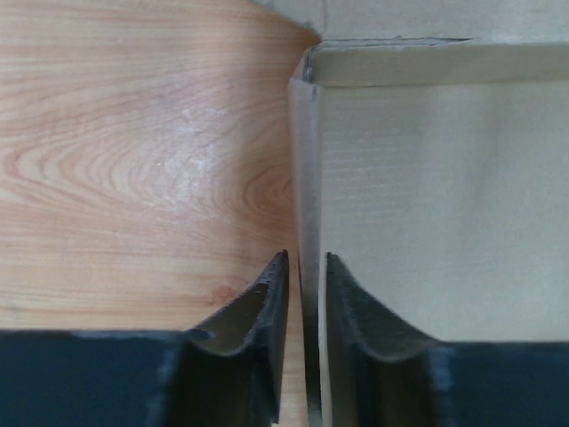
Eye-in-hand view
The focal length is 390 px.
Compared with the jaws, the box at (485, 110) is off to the right.
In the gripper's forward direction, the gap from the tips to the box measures 5.3 centimeters.
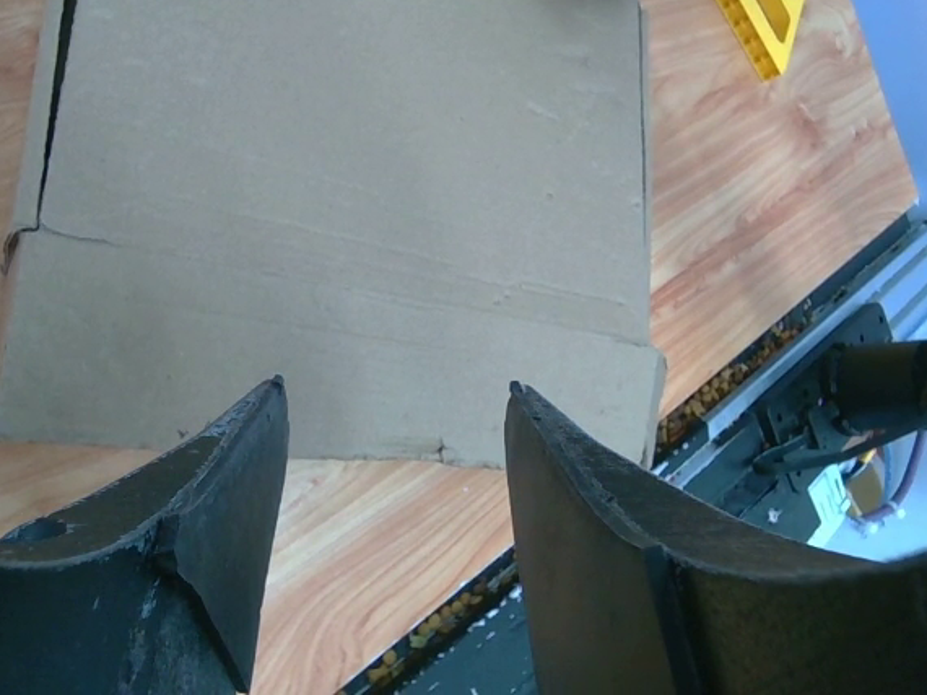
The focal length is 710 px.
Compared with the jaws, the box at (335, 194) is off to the left.
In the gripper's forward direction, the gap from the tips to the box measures 10.7 centimeters.
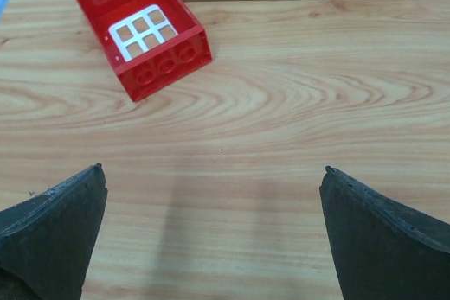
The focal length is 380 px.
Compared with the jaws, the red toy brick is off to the left.
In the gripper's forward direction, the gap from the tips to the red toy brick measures 16.3 centimeters.
